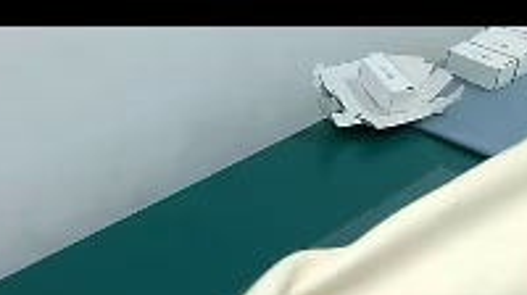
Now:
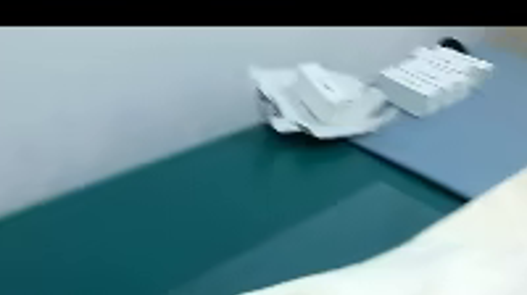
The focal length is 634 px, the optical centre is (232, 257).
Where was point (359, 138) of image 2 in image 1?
[424, 122]
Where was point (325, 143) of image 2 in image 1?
[389, 132]
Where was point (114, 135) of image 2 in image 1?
[183, 149]
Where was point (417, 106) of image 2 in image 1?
[489, 80]
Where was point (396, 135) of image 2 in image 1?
[464, 115]
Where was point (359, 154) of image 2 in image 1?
[425, 139]
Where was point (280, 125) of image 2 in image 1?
[342, 119]
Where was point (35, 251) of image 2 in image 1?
[116, 269]
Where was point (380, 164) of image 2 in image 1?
[445, 149]
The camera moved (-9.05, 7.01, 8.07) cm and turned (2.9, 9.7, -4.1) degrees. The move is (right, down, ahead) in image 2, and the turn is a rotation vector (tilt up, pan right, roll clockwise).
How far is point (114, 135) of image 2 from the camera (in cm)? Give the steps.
Match in image 1: (183, 149)
Lens distortion: small
Corrected for the turn = (183, 149) rotated by (-2.9, -9.7, 4.1) degrees = (80, 172)
Parallax in y = 172 - 135 = 37 px
Pixels from centre = 172 - 257 = -85 px
Depth = (focal length × move down - pixels from centre × move ahead) / parallax = (634 × 7.01 - (-85) × 8.07) / 37 = (4444.34 - (-685.95)) / 37 = 5130.29 / 37 = 138.7 cm
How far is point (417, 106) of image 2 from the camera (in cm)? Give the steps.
Match in image 1: (489, 80)
Lens distortion: small
Corrected for the turn = (489, 80) rotated by (-2.9, -9.7, 4.1) degrees = (379, 136)
Parallax in x = 379 - 417 = -38 px
Pixels from centre = 379 - 232 = 147 px
Depth = (focal length × move right - pixels from centre × move ahead) / parallax = (634 × (-9.05) - 147 × 8.07) / (-38) = (-5737.7 - 1186.29) / (-38) = -6923.99 / (-38) = 182.2 cm
